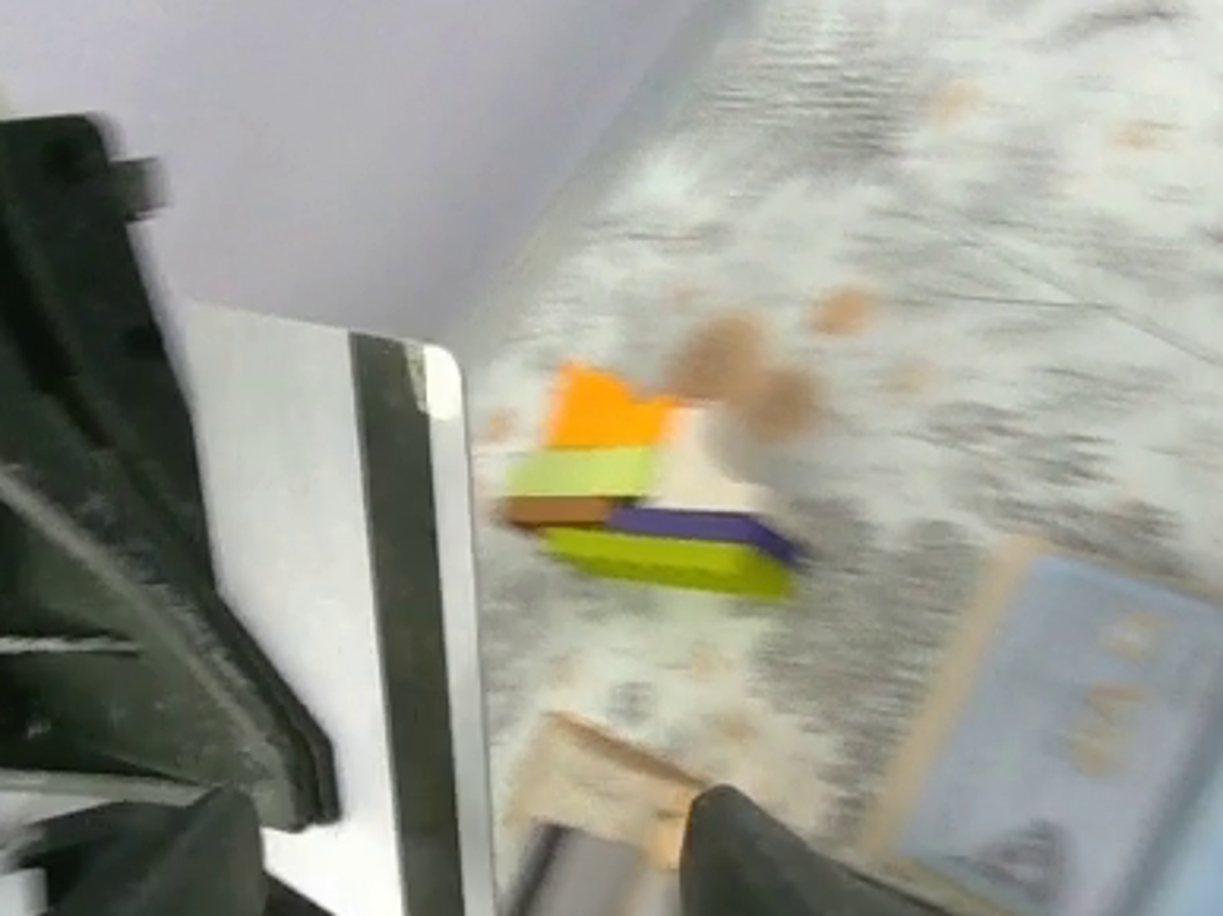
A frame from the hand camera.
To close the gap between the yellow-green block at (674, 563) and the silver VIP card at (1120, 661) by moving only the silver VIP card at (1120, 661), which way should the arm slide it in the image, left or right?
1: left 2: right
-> 1
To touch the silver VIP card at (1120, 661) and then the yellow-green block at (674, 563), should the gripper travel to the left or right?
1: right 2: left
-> 2
